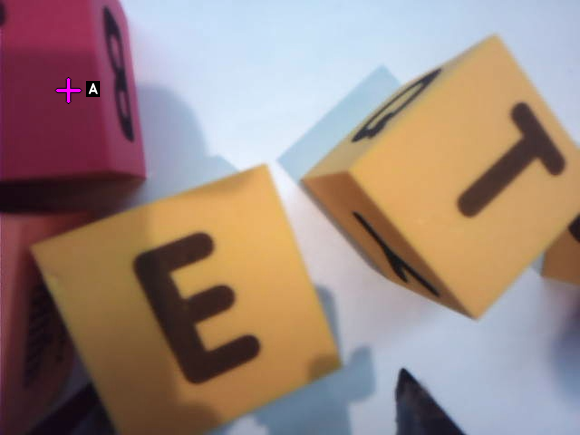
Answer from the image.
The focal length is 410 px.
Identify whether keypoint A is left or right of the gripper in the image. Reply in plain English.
Should be left.
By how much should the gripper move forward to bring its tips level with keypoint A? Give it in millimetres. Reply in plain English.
Keypoint A: 17 millimetres.
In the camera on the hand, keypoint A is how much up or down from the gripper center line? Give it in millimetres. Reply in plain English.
Estimate: 62 millimetres up.
